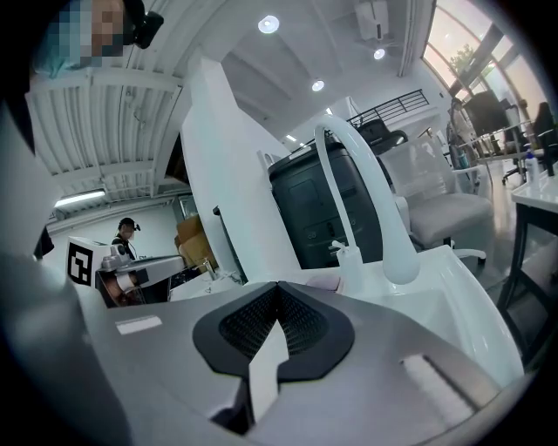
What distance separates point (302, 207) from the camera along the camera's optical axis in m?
0.756

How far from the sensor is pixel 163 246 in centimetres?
255.3

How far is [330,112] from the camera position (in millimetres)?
4444

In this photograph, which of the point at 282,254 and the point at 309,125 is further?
the point at 309,125

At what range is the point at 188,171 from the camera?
131.3 cm

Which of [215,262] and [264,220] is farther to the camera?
[215,262]

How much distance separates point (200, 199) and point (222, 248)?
1.933 feet

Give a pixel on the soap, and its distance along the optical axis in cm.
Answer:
(324, 281), 35.1 cm

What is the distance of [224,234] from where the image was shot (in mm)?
1278

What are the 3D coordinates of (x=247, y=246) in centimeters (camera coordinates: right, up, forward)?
(-16.4, -15.2, 63.7)

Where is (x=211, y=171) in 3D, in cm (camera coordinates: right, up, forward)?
(-39.0, 25.9, 67.8)

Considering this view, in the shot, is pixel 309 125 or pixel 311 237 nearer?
pixel 311 237

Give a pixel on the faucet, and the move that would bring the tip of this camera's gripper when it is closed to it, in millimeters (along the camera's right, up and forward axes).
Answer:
[380,192], offset (77, 70, -29)

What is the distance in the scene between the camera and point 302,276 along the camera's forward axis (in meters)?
0.425

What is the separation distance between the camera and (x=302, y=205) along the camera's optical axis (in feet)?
2.473

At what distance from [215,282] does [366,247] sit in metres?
0.871

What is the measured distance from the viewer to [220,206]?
689 millimetres

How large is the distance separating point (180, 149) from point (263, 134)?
171.7 cm

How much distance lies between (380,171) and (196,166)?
1.657 metres
